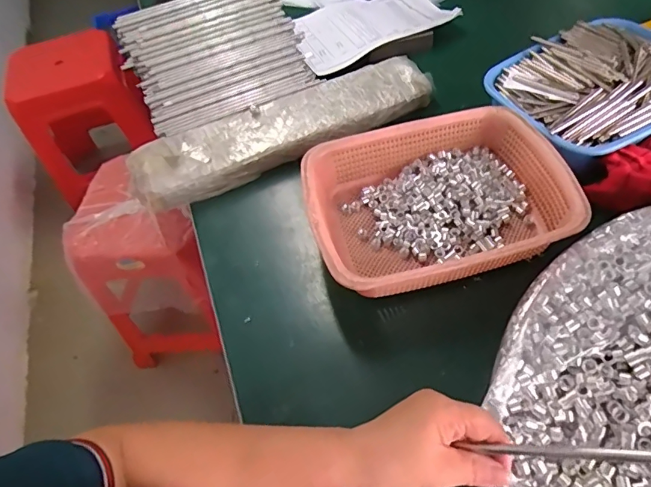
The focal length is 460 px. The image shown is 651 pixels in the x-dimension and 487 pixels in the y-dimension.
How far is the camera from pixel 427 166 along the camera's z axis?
594mm

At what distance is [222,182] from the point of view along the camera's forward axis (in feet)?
2.056

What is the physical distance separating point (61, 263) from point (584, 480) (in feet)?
4.692

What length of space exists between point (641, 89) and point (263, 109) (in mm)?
512

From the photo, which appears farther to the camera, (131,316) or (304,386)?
(131,316)

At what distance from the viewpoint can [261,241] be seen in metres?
0.586

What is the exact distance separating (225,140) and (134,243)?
1.238 ft

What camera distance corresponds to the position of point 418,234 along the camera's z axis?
549 millimetres

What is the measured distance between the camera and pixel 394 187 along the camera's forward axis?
0.590m

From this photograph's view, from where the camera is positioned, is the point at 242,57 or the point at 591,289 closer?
the point at 591,289

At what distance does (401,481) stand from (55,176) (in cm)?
153.0

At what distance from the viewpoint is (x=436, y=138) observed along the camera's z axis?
0.590m

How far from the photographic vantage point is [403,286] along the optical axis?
49.9 cm

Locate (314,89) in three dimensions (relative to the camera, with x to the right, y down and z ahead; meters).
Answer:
(-0.017, -0.242, 0.701)

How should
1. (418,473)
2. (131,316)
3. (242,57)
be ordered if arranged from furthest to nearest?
(131,316) → (242,57) → (418,473)

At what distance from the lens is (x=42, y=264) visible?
1.423 meters

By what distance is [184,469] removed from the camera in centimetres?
36.2

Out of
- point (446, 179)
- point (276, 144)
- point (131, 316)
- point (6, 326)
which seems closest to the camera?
point (446, 179)

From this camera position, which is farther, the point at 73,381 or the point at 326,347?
the point at 73,381

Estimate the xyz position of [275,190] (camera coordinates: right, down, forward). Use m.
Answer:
(-0.069, -0.076, 0.642)

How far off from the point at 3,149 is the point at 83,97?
235 millimetres

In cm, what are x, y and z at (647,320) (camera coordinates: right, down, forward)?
(27.5, 6.5, 37.7)

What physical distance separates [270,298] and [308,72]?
1.278ft
